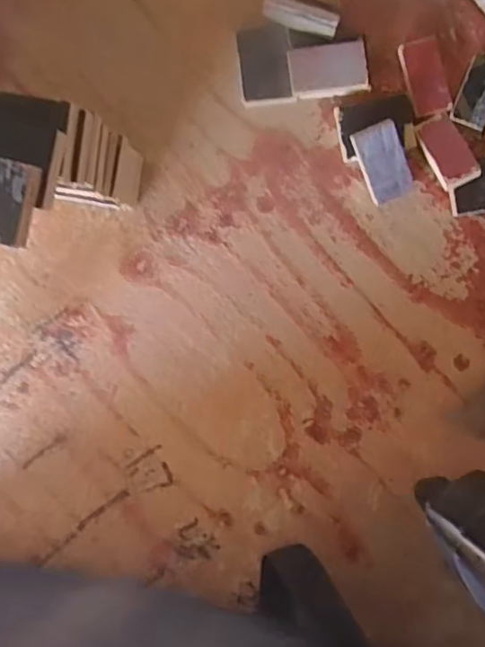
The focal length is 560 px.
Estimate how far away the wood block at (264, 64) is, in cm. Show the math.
Endpoints: (266, 23), (266, 103)
Actual size ≈ 6.9 cm
Size in pixels = 103 - 23 = 80 px
Depth = focal length × actual size / size in pixels = 560 × 6.9 / 80 = 48.3 cm
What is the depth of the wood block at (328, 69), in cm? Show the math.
Endpoints: (289, 76), (367, 64)
Actual size ≈ 6.8 cm
Size in pixels = √((367 - 289)² + (76 - 64)²) = 79 px
Depth = focal length × actual size / size in pixels = 560 × 6.8 / 79 = 48.2 cm
